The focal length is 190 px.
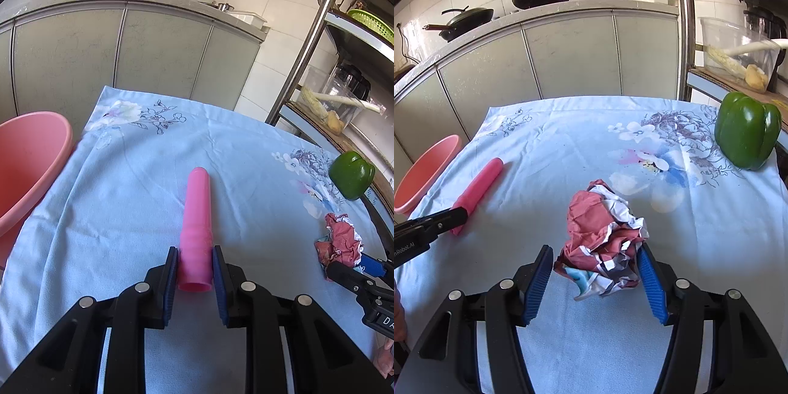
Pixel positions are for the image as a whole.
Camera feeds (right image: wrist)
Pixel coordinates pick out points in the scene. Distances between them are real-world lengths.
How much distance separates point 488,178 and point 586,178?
0.119m

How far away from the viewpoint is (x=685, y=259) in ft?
0.406

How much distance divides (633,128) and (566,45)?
2.200ft

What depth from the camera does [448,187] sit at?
225 millimetres

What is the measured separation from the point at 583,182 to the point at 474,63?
773 mm

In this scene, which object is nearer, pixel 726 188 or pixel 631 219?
pixel 631 219

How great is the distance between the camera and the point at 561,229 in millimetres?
158

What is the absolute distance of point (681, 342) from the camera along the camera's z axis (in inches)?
1.63

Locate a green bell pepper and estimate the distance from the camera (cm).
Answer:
(746, 130), 13.1 cm

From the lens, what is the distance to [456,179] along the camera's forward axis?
0.765ft

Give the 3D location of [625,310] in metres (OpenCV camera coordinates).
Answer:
(0.023, 0.077, 0.108)

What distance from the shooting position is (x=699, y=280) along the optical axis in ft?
0.362

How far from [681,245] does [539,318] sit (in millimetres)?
121

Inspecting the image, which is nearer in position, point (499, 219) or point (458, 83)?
point (499, 219)

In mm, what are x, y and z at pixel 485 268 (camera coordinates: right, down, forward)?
(-96, 64, 141)

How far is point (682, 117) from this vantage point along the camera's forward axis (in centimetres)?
23.2

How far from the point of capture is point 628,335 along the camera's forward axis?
0.096 meters
